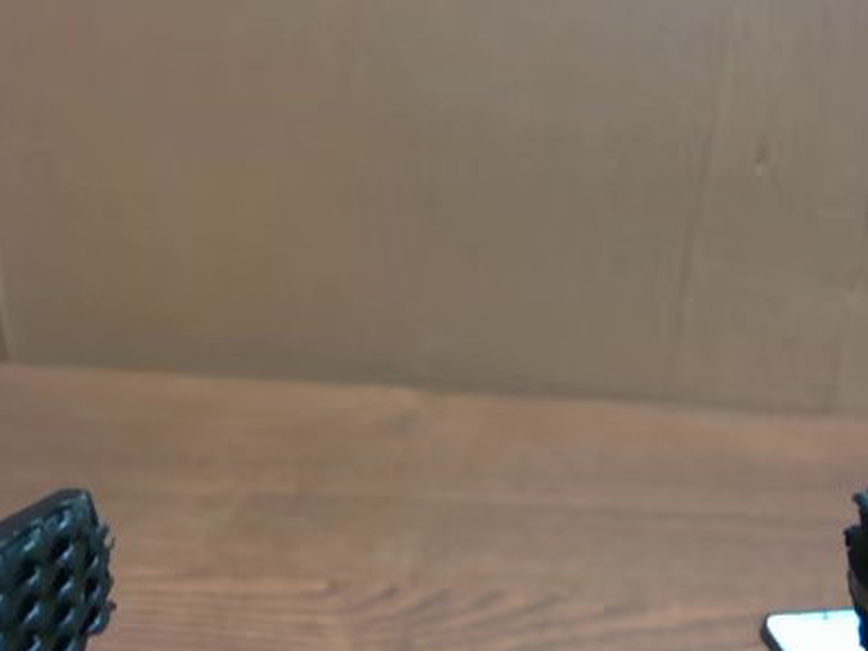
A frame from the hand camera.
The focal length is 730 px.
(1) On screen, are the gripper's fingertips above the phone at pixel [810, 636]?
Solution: yes
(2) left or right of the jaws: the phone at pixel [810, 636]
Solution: right
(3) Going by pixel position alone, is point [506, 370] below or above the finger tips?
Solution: above
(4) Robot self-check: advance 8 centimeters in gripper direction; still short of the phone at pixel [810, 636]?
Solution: yes
